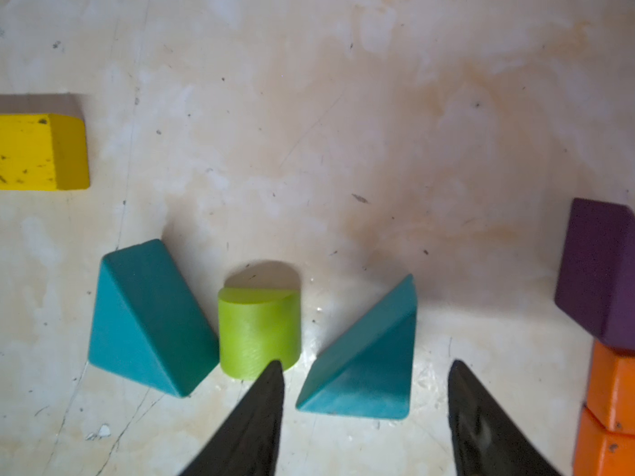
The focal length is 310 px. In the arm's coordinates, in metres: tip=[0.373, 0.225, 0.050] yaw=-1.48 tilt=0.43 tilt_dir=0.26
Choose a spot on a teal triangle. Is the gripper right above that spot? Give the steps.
Teal triangle: pixel (370, 378)
Where the gripper would land: (364, 365)
Error right in the picture: about 0.002 m
Error up in the picture: about -0.004 m
Picture right, in the arm's axes = (cos(yaw), sin(yaw)) = (cos(-1.48), sin(-1.48)) = (0.091, -0.996)
Picture up, in the arm's axes = (-sin(yaw), cos(yaw)) = (0.996, 0.091)
Move = error right * picture right + error up * picture up = 0.002 * (0.091, -0.996) + (-0.004) * (0.996, 0.091) = (-0.004, -0.002) m
Target = tip + move = (0.373, 0.225) + (-0.004, -0.002) = (0.369, 0.223) m
Distance to move = sqrt((-0.004)^2 + (-0.002)^2) = 0.004 m
Lined up (within 0.02 m)? 0.004 < 0.02, so yes
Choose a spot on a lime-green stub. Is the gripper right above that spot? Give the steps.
Lime-green stub: pixel (259, 331)
Where the gripper would land: (364, 365)
Error right in the picture: about -0.044 m
Error up in the picture: about 0.004 m
Picture right, in the arm's axes = (cos(yaw), sin(yaw)) = (cos(-1.48), sin(-1.48)) = (0.091, -0.996)
Picture up, in the arm's axes = (-sin(yaw), cos(yaw)) = (0.996, 0.091)
Move = error right * picture right + error up * picture up = -0.044 * (0.091, -0.996) + 0.004 * (0.996, 0.091) = (0.000, 0.044) m
Target = tip + move = (0.373, 0.225) + (0.000, 0.044) = (0.373, 0.269) m
Distance to move = sqrt(0.000^2 + 0.044^2) = 0.044 m
Lined up (within 0.02 m)? 0.044 >= 0.02, so no
